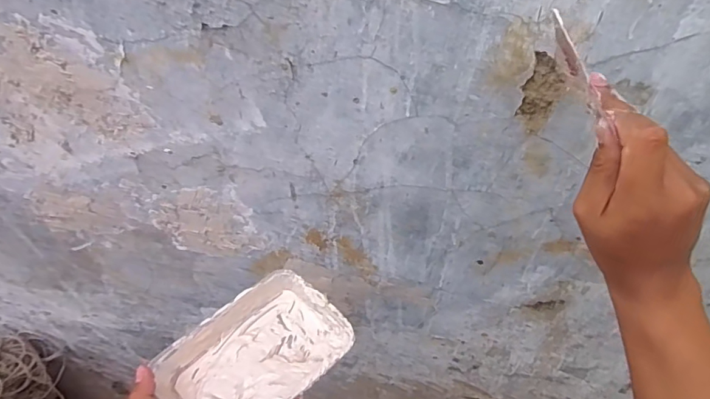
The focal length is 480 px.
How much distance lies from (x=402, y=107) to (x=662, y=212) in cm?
24.2

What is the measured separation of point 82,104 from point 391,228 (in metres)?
0.34

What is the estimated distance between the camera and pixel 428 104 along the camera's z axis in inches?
17.13

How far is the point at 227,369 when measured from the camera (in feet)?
1.55

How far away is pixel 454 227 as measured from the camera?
0.56 metres

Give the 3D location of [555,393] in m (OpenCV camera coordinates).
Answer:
(0.399, 0.385, 0.893)

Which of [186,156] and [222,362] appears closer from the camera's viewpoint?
[222,362]

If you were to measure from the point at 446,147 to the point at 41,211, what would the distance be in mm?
524

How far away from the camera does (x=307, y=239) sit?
2.026 ft

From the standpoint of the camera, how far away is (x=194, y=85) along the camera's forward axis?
1.522 feet

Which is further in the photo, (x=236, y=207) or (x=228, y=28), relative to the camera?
(x=236, y=207)

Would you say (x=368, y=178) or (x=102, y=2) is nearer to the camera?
(x=102, y=2)

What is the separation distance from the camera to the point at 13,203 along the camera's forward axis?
25.45 inches

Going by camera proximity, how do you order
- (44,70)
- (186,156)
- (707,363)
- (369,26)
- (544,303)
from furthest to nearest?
(544,303) > (186,156) > (44,70) > (369,26) > (707,363)

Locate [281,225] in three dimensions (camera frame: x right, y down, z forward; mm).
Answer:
(-89, 33, 599)

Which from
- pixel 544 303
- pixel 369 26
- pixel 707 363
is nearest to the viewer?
pixel 707 363

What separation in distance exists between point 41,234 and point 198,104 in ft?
1.25

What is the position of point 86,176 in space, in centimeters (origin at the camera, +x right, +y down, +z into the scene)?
(-30.9, -2.5, 58.8)

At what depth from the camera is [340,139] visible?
19.00 inches

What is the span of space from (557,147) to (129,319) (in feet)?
2.50

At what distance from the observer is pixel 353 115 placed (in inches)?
17.97

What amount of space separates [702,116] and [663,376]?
0.24 m

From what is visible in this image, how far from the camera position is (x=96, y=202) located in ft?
2.04
